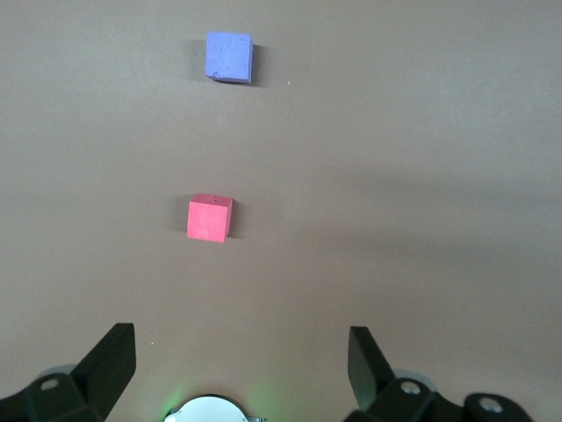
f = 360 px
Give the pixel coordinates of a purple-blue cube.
(x=229, y=56)
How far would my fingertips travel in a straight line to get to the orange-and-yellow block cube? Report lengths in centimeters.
I don't see the orange-and-yellow block cube anywhere in the frame.
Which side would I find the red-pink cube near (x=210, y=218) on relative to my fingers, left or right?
Left.
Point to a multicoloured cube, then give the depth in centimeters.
I don't see any multicoloured cube in this image.
